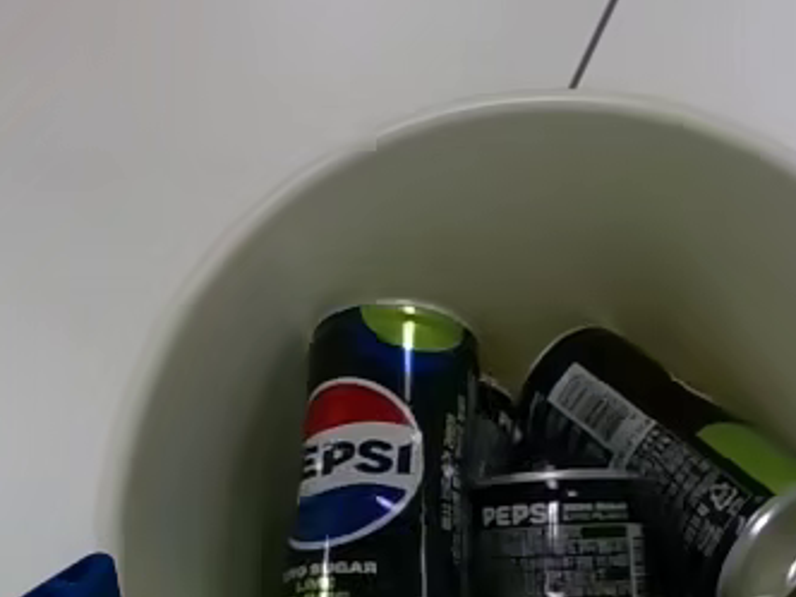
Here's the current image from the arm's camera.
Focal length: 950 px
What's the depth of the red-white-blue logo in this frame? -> The depth is 250 millimetres.
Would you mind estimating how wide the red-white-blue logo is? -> Probably around 32 millimetres.
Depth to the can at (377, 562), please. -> I'd say 237 millimetres.
